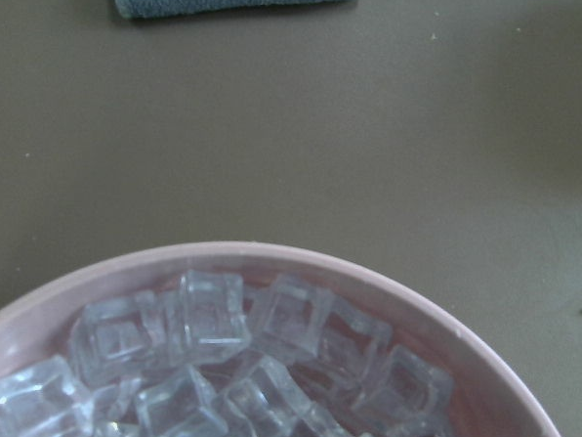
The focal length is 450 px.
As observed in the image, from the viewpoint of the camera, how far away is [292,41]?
23.1cm

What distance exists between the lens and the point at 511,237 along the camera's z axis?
0.744ft

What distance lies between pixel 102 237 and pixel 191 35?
0.361 ft

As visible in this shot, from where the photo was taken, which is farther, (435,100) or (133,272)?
(435,100)

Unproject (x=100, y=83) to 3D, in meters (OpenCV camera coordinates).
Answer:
(-0.095, -0.067, 0.224)

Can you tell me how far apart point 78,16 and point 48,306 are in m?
0.17

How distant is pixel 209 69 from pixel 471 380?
0.594 feet

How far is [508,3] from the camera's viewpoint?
0.24m

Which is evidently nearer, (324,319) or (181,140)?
(324,319)

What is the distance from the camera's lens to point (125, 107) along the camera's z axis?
0.733ft

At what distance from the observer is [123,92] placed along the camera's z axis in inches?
8.82

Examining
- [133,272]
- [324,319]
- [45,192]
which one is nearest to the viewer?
[133,272]

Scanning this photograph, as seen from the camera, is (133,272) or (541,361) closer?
(133,272)

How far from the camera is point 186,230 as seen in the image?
21.8cm

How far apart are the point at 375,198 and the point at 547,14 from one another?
0.14m

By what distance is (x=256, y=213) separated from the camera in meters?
0.22

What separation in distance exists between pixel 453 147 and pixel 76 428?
20.2 centimetres

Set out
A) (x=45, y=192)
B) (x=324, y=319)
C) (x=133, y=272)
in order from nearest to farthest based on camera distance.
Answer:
(x=133, y=272)
(x=324, y=319)
(x=45, y=192)

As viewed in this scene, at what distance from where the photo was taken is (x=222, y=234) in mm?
219

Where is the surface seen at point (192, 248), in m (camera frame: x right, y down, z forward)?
(-0.027, 0.008, 0.123)

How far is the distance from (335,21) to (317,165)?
0.08 meters

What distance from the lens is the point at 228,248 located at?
0.12 m

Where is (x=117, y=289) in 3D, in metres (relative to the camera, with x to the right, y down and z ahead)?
(-0.049, 0.020, 0.129)
